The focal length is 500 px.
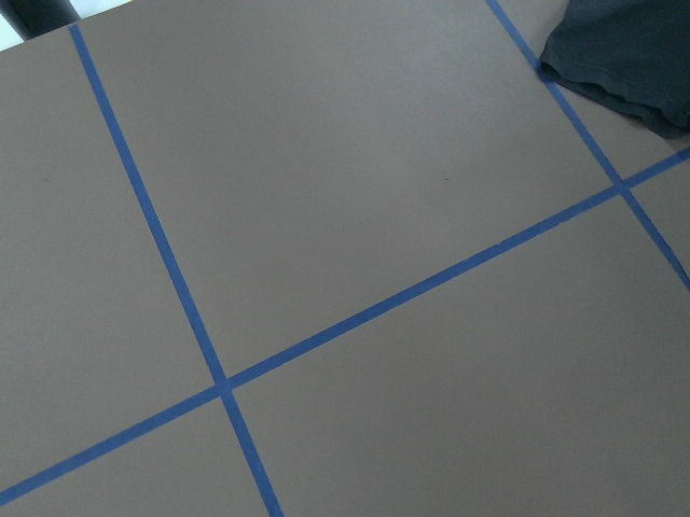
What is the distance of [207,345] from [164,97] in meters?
0.241

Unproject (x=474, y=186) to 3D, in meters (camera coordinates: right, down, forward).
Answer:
(0.122, -0.071, 0.474)

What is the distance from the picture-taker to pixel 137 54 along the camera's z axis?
1.600 ft

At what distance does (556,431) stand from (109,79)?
515 mm

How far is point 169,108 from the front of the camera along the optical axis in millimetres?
475

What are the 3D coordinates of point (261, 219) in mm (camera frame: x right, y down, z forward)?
(-76, -38, 451)

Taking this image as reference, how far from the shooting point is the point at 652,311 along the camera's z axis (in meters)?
0.452

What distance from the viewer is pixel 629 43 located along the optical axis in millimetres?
525

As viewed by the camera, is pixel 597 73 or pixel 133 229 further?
pixel 597 73

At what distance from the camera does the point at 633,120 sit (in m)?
0.508

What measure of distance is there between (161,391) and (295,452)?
4.70 inches

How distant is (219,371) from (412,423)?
0.164 m

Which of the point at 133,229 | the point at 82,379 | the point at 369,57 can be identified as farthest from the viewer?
the point at 369,57

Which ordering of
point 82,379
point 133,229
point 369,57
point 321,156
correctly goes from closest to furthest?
point 82,379
point 133,229
point 321,156
point 369,57

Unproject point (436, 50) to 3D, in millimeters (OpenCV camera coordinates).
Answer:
(93, -217, 515)

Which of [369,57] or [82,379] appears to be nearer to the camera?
[82,379]

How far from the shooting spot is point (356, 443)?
40.4 cm

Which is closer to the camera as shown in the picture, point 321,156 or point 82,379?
point 82,379

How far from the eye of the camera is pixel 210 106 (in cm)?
47.8

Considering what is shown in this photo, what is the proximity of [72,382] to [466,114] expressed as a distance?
1.401 feet

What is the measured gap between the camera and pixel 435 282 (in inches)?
17.52

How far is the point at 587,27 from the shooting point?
20.69 inches

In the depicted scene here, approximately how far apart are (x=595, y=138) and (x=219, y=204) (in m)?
0.372
